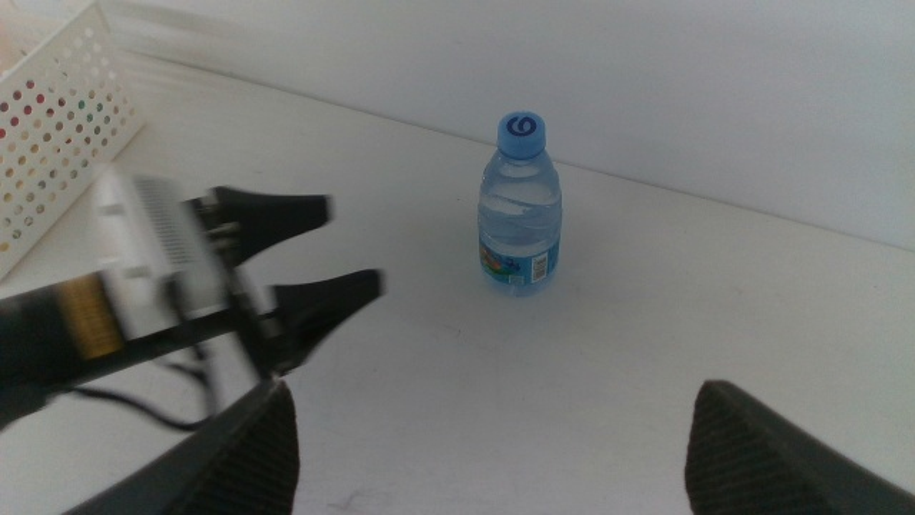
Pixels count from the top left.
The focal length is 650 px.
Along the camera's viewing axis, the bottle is 44.6 cm out.
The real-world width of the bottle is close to 5.8 cm.
